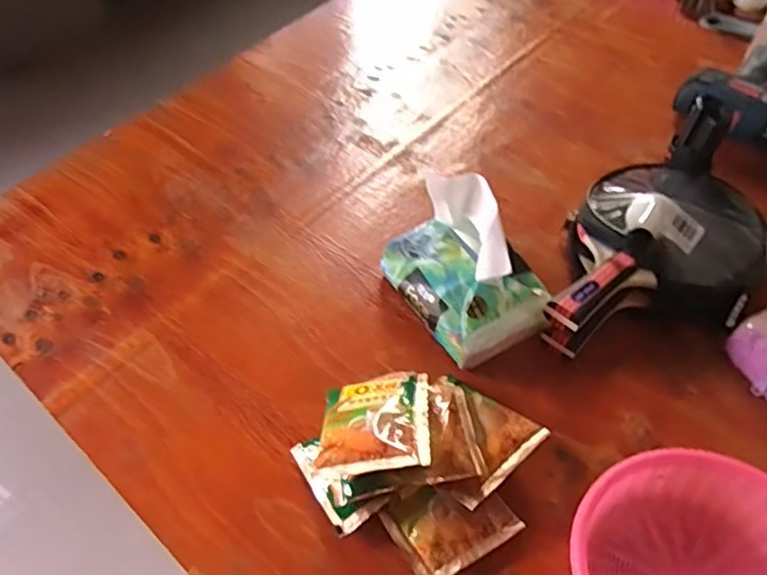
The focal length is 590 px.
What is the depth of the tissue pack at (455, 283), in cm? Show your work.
Edges: (428, 172), (522, 340)
True span: about 16.8 cm
Apparent span = sqrt((522 - 428)^2 + (340 - 172)^2) = 193 px
Depth = focal length * true span / apparent span = 590 * 16.8 / 193 = 51.4 cm
